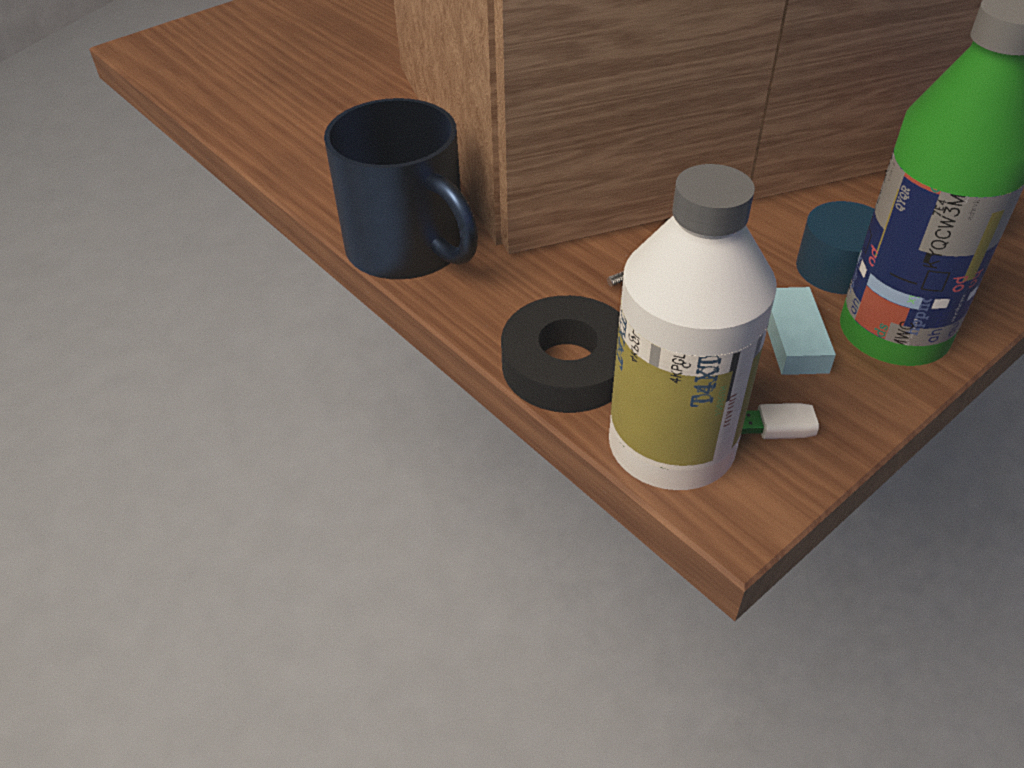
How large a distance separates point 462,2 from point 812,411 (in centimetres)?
29.3

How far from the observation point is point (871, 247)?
0.471m

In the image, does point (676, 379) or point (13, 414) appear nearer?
point (676, 379)

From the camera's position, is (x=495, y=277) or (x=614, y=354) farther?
(x=495, y=277)

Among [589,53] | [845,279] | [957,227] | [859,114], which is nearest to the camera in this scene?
[957,227]

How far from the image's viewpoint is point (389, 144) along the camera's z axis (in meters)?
0.568

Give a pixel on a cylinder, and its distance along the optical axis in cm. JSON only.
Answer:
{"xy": [833, 244], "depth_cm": 51.9}

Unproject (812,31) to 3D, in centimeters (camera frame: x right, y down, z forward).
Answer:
(17.2, -20.2, 52.3)

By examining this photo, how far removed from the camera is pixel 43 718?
125.7 centimetres

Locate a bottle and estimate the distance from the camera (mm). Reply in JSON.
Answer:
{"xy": [691, 335], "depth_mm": 367}

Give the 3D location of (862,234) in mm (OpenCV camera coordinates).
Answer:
(202, -86, 525)

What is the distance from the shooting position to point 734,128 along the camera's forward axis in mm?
553

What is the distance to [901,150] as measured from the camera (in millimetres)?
432

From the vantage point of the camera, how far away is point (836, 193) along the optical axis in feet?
1.993

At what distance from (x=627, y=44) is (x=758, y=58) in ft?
0.284

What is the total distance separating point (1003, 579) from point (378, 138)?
49.14 inches

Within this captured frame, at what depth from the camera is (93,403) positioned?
1669 millimetres

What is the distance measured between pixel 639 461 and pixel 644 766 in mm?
901

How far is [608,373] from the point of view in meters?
0.468
